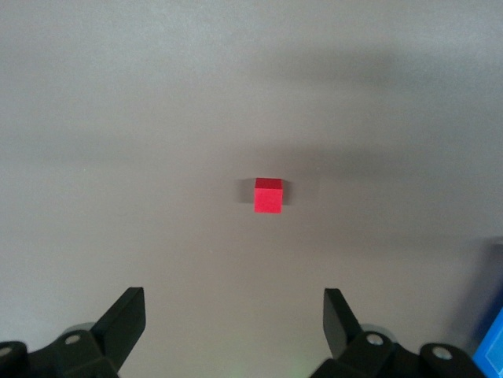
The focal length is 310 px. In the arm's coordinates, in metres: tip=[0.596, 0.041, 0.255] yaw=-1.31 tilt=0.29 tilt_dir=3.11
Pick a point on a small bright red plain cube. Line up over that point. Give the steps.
Small bright red plain cube: at (268, 189)
Spot straight below the gripper: (262, 170)
Offset right in the image: about 0.009 m
Offset up in the image: about -0.015 m
Image right, in the arm's axes = (cos(yaw), sin(yaw)) = (cos(-1.31), sin(-1.31)) = (0.258, -0.966)
Image up, in the arm's axes = (-sin(yaw), cos(yaw)) = (0.966, 0.258)
Move = offset right * image right + offset up * image up = 0.009 * (0.258, -0.966) + (-0.015) * (0.966, 0.258) = (-0.012, -0.013) m
New position = tip + move = (0.596, 0.041) + (-0.012, -0.013) = (0.584, 0.028) m
Length of the move = sqrt((-0.012)^2 + (-0.013)^2) = 0.018 m
Already lined up (within 0.02 m)? 0.018 < 0.02, so yes
